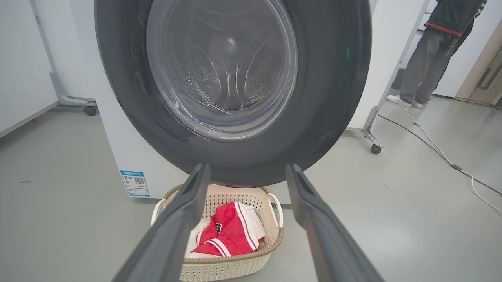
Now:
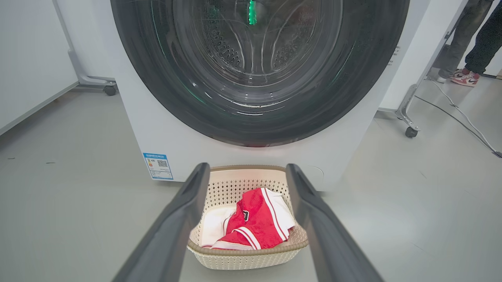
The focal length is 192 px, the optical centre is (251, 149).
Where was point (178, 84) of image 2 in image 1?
[156, 107]
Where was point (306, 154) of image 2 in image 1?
hidden
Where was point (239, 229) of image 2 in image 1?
[211, 241]
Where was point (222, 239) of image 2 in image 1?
[194, 250]
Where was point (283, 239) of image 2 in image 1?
[253, 249]
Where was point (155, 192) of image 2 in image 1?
[132, 209]
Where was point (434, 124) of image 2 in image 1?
[397, 141]
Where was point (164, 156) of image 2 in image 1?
[141, 174]
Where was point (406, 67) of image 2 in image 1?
[367, 91]
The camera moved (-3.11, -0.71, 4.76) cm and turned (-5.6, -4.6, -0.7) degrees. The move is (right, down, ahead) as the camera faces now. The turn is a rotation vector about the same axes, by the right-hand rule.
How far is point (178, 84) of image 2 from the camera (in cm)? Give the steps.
Same point in image 1: (156, 107)
Lens distortion: small
With the camera's turn undone = (156, 107) rotated by (5.6, 4.6, 0.7) degrees = (173, 88)
Disparity in x = 173 − 178 = -5 px, too small to triangulate
Estimated depth ≈ 38.7 cm
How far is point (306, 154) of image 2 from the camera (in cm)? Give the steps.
Same point in image 1: hidden, so can't triangulate
Estimated depth ≈ 52.5 cm
